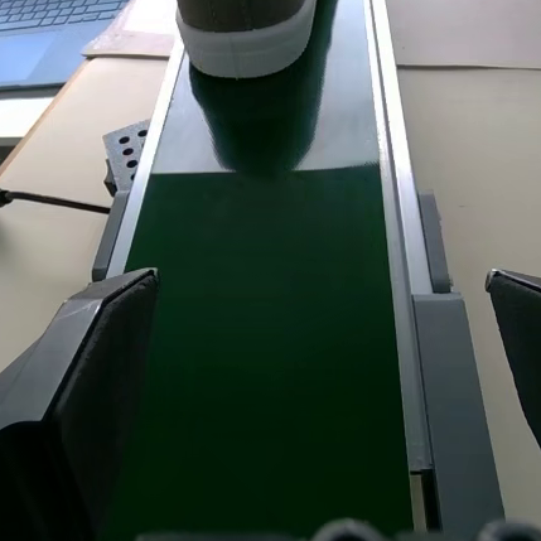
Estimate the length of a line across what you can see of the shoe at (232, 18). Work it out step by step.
Real span ≈ 5.8 cm
Endpoints: (178, 18), (313, 18)
Span in pixels = 313 - 178 = 135 px
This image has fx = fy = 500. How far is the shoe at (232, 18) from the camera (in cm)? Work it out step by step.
Depth = focal length · real span / span in pixels = 500 · 5.8 / 135 = 21.5 cm
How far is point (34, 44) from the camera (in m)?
0.477
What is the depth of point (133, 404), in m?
0.083
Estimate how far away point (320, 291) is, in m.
0.155
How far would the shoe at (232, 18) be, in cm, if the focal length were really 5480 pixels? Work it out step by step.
Depth = focal length · real span / span in pixels = 5480 · 5.8 / 135 = 235.4 cm
